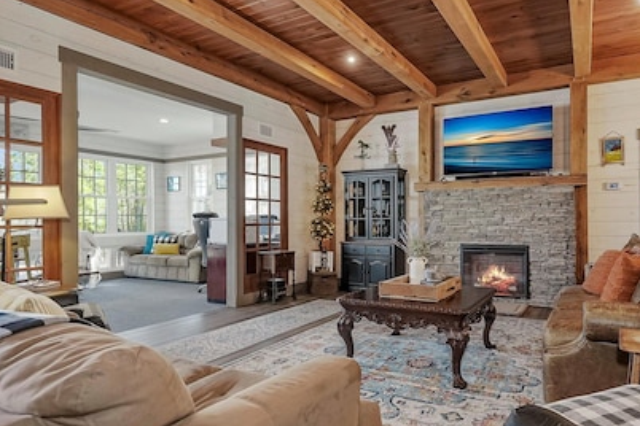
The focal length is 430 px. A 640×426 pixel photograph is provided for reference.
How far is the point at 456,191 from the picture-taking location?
17.8ft

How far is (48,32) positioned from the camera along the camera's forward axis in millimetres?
3743

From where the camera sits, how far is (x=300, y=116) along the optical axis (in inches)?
246

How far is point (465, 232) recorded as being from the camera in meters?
5.31

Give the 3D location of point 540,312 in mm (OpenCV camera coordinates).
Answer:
(2420, 1089, 4372)

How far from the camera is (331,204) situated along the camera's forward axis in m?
6.43

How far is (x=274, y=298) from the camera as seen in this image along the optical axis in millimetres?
5527

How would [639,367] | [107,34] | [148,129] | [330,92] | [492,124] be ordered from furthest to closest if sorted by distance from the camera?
[148,129], [330,92], [492,124], [107,34], [639,367]

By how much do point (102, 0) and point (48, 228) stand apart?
1903 millimetres

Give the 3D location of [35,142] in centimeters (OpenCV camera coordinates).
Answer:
(-218, -55, 374)

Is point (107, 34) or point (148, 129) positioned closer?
point (107, 34)

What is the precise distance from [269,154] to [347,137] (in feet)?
4.18

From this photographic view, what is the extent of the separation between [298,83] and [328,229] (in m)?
2.07

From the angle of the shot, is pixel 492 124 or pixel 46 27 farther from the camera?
pixel 492 124

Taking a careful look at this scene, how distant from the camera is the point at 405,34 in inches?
162

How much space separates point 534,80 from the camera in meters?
4.87

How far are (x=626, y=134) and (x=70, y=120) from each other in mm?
5499

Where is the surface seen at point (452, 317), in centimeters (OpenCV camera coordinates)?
(84, 66, 259)

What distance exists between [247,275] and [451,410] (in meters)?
3.64

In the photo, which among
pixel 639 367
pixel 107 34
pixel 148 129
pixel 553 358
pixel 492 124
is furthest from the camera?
pixel 148 129

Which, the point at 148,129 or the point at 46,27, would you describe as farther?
the point at 148,129

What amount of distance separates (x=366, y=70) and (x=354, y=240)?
7.83 ft

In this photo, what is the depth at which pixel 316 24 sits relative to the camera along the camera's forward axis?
13.2 ft
